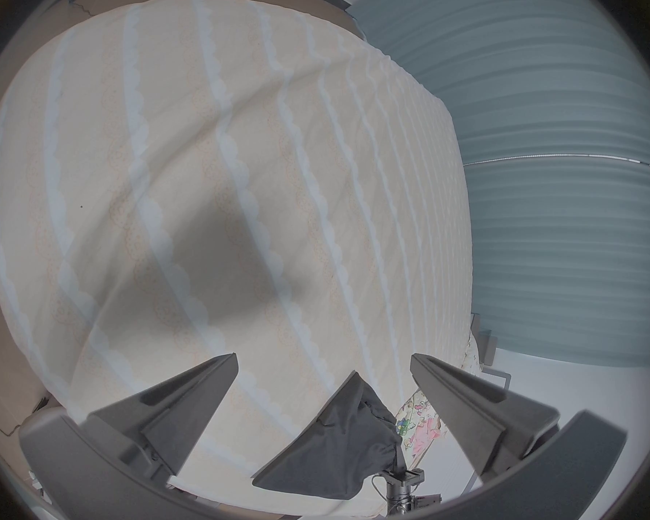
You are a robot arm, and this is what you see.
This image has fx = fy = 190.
Prompt: From this vantage point, how far off is the point at <383, 376> in cm?
Response: 31.9

Prompt: Work out how far the point at <383, 376> is from the point at <319, 395>. I need it in cm.
Response: 16.9

Prompt: How far does the camera sit from the point at <281, 333> in cm?
Response: 17.5

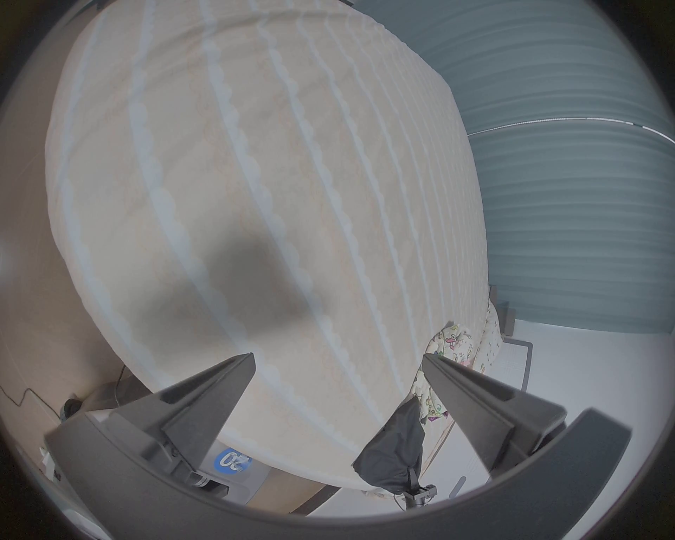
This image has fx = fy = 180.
Prompt: From this vantage point, how far off is the point at <216, 150> in cm?
Response: 11.5

Prompt: Work out how far the point at <500, 306> is from the point at <410, 347>. I need it in cm.
Response: 184.1

Prompt: How far does the camera sit from the point at <500, 306> in cm?
Response: 140.9

